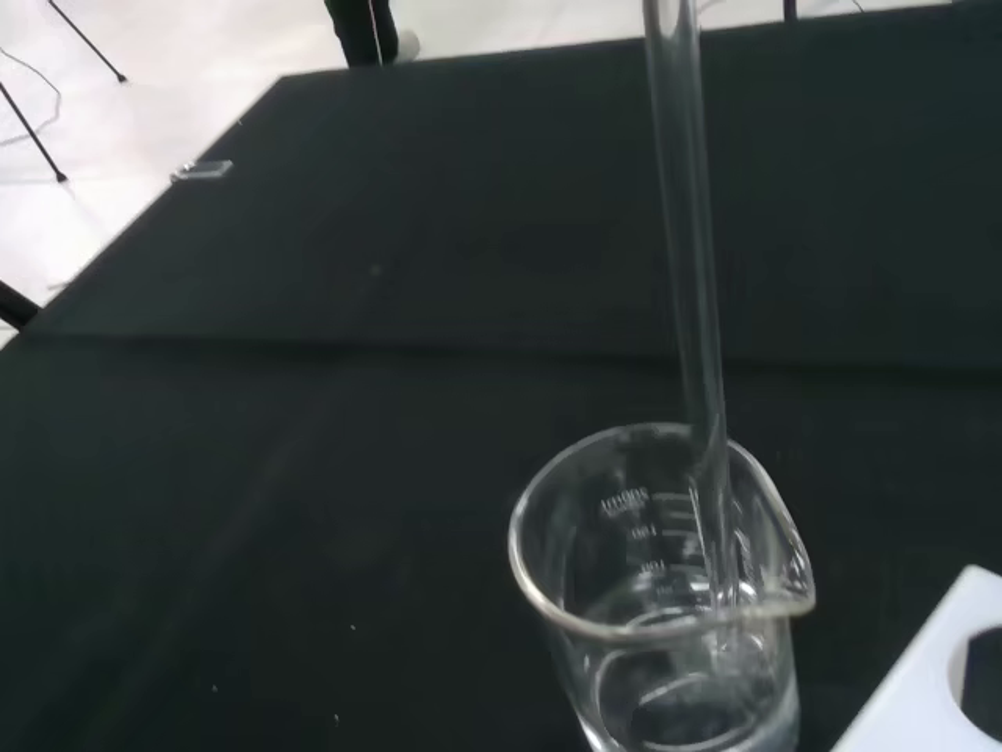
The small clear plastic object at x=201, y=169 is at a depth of 69.8 centimeters.
